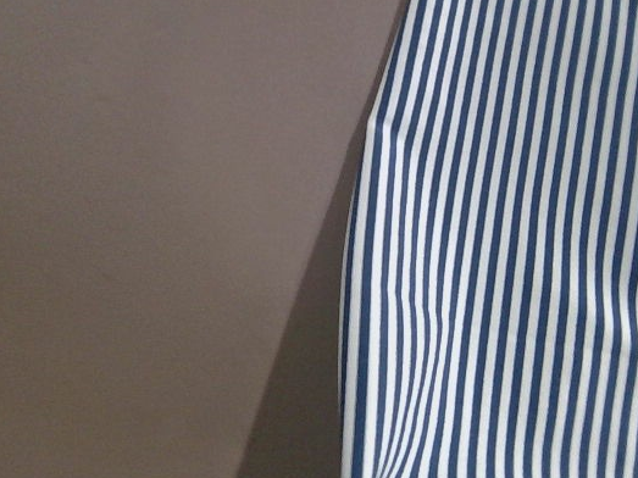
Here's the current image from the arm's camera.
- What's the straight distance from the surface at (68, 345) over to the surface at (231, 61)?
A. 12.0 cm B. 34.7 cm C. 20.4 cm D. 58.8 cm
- A.
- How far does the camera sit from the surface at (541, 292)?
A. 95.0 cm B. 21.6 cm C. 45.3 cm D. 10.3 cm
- B.
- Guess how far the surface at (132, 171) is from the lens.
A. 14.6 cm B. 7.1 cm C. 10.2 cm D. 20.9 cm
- D.
